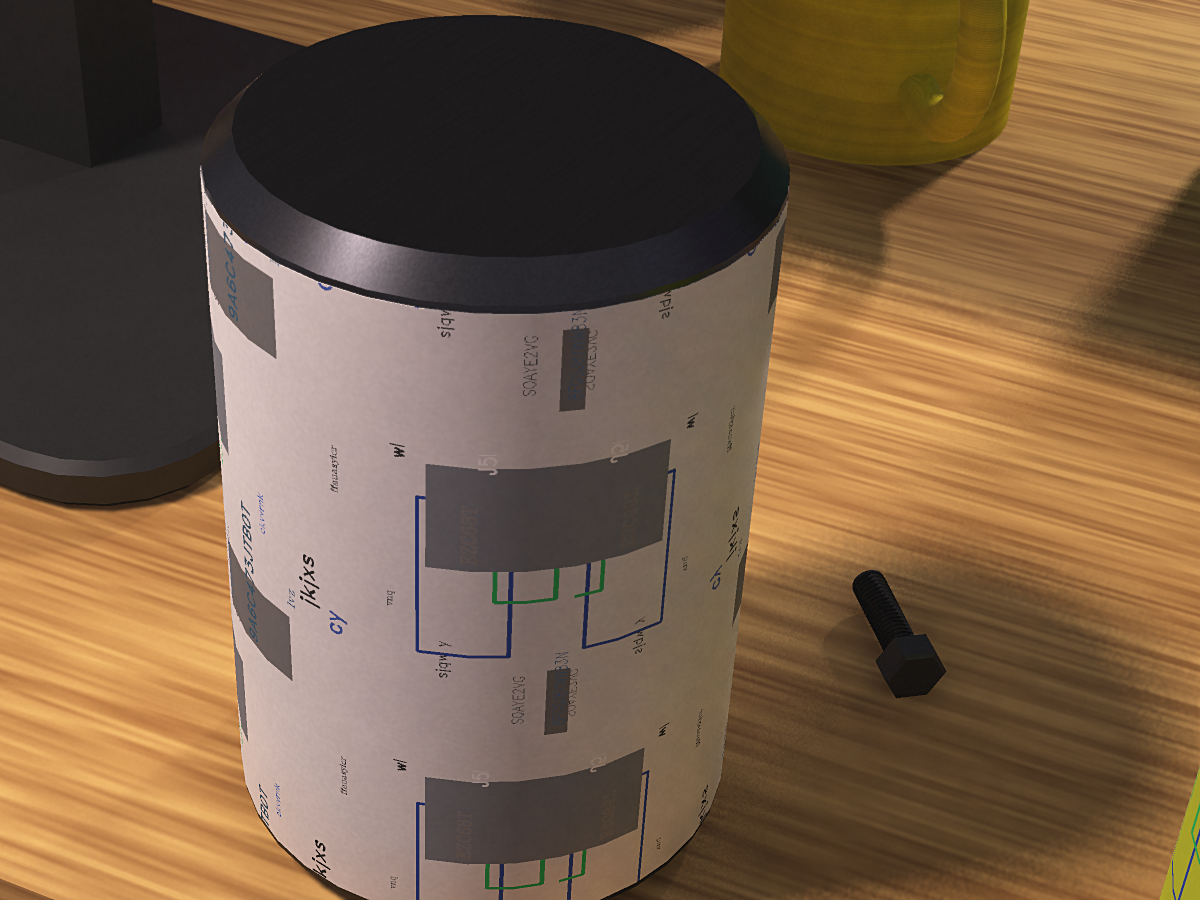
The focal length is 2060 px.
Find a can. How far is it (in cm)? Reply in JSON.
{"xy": [488, 446], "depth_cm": 24.2}
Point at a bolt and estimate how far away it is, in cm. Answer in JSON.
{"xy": [897, 640], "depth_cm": 33.7}
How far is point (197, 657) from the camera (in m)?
0.339
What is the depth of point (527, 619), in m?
0.258
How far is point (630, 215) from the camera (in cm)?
24.1
